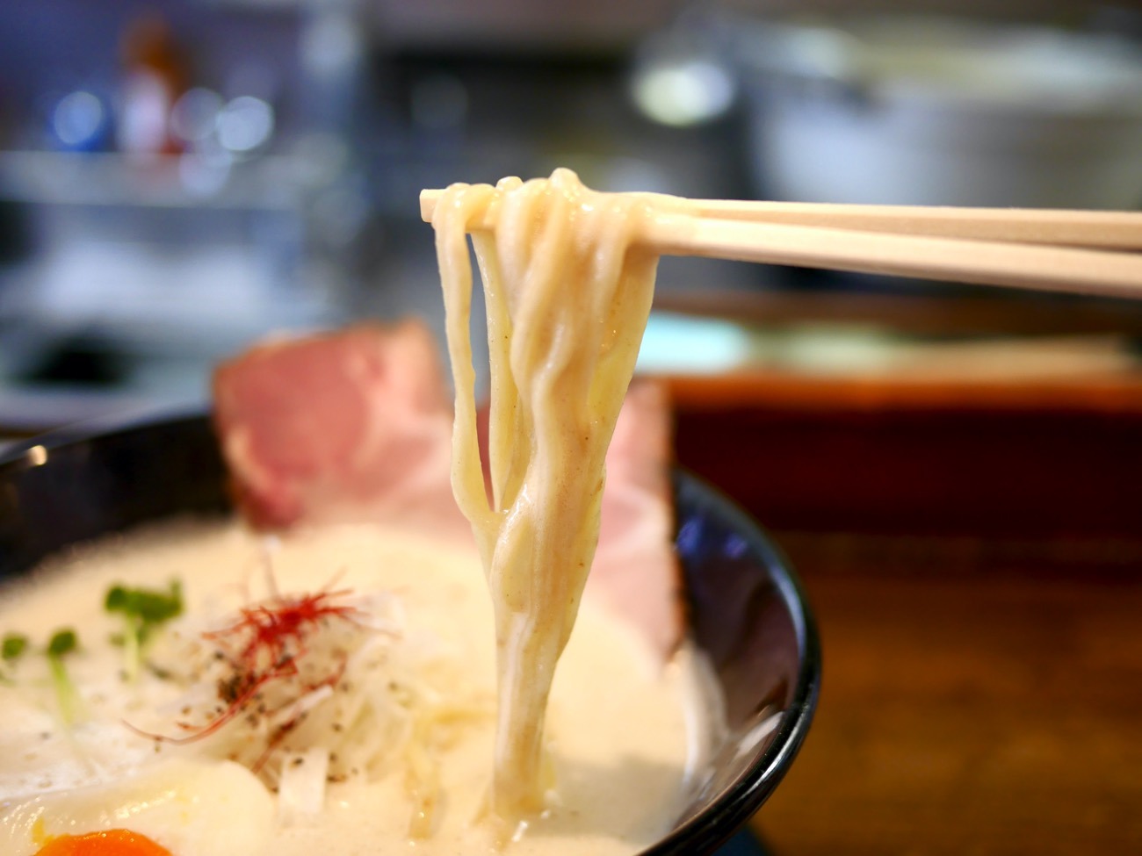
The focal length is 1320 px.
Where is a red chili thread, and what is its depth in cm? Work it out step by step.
Location: (270, 650)
Opposite edges: (181, 744), (343, 589)
Span in the image = √((343 − 181)² + (744 − 589)²) = 224 px
True span ≈ 5.1 cm
Distance from the camera = focal length × true span / span in the image = 1320 × 5.1 / 224 = 30.1 cm
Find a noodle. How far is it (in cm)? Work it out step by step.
Location: (538, 420)
Opposite edges: (520, 817), (560, 169)
Span in the image = √((560 − 520)² + (817 − 169)²) = 649 px
True span ≈ 12.2 cm
Distance from the camera = focal length × true span / span in the image = 1320 × 12.2 / 649 = 24.8 cm
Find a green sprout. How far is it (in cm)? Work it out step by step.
Location: (141, 619)
Opposite edges: (124, 672), (175, 580)
Span in the image = √((175 − 124)² + (672 − 580)²) = 105 px
True span ≈ 2.5 cm
Distance from the camera = focal length × true span / span in the image = 1320 × 2.5 / 105 = 31.4 cm
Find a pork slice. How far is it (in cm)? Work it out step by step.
Location: (402, 452)
Opposite edges: (213, 387), (669, 537)
Span in the image = √((669 − 213)² + (537 − 387)²) = 480 px
True span ≈ 13.1 cm
Distance from the camera = focal length × true span / span in the image = 1320 × 13.1 / 480 = 36.0 cm
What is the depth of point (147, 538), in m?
0.342
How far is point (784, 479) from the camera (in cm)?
40.2
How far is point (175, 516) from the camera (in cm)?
34.7
